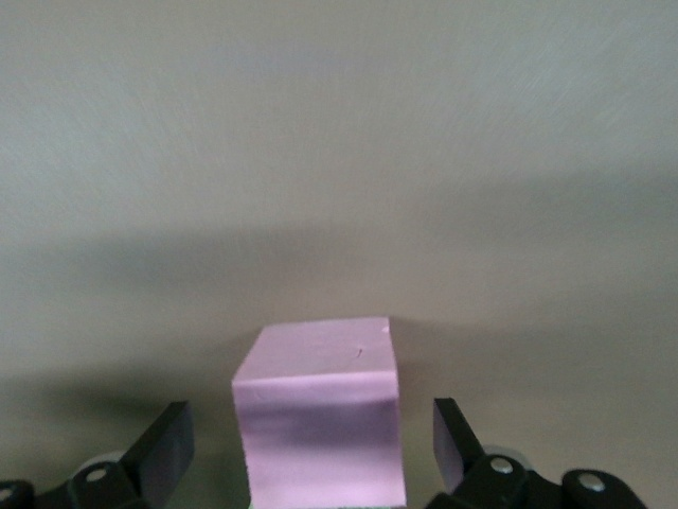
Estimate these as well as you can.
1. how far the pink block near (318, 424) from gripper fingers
1.9cm.
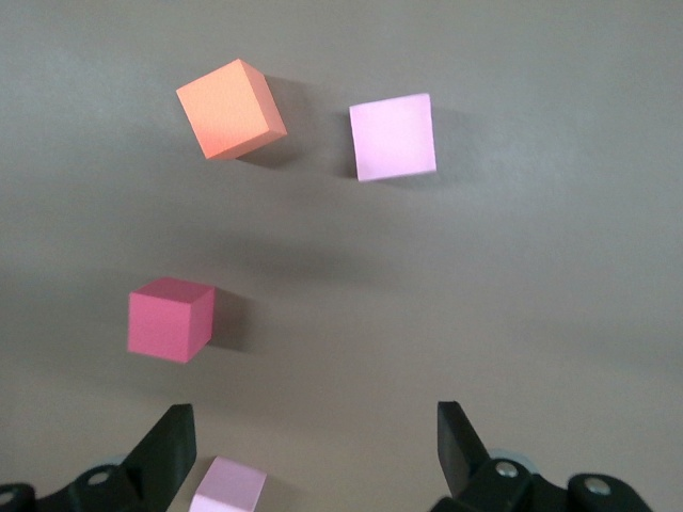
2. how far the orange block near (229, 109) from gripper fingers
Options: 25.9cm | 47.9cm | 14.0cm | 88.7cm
25.9cm
